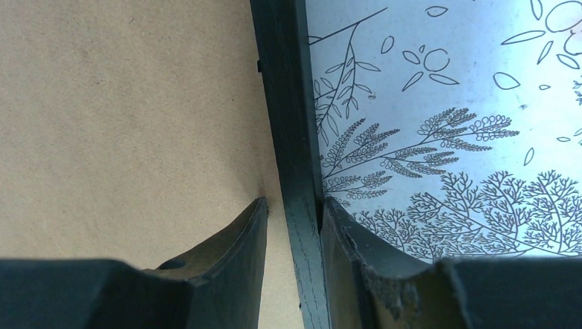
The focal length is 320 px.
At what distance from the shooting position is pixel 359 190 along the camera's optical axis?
5.67 inches

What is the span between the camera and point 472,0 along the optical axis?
0.325 feet

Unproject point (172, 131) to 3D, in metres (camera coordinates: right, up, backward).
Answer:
(-0.055, 0.015, -0.151)

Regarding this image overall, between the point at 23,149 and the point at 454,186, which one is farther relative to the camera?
the point at 23,149

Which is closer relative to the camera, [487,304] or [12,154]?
[487,304]

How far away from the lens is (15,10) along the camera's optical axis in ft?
0.460

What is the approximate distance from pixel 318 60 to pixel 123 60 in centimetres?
8.5

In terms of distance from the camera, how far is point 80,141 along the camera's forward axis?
168 mm

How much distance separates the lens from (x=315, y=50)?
0.392 ft

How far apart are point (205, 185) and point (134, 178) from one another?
4.2cm

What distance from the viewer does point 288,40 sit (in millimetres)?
113

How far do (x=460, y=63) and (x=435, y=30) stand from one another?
0.014 metres

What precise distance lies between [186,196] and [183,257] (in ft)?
0.309

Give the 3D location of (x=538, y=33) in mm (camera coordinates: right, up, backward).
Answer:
(78, 41, -99)

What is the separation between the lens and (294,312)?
0.197m

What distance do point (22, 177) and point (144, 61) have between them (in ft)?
0.417

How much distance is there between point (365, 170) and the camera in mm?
139

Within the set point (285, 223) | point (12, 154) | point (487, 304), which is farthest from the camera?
point (12, 154)

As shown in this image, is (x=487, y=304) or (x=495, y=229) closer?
(x=487, y=304)

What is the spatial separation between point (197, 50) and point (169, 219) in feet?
0.325

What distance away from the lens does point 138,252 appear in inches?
8.09

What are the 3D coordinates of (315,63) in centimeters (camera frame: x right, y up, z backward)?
(0.9, 3.8, -12.2)

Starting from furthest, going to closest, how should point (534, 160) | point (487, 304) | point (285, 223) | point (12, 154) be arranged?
point (12, 154) → point (285, 223) → point (534, 160) → point (487, 304)
